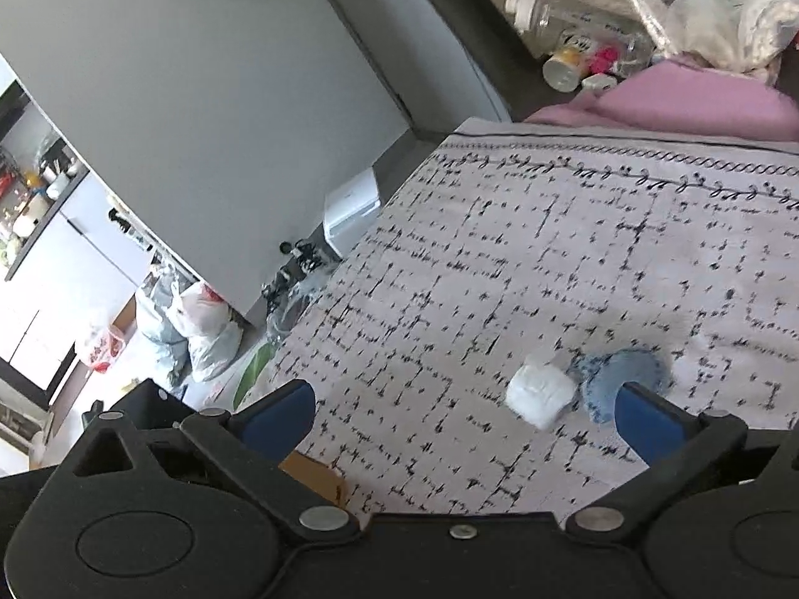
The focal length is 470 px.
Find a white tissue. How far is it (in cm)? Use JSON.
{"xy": [538, 391], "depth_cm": 32.1}
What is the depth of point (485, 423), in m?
0.358
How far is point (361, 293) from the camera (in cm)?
52.3
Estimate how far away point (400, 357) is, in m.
0.444
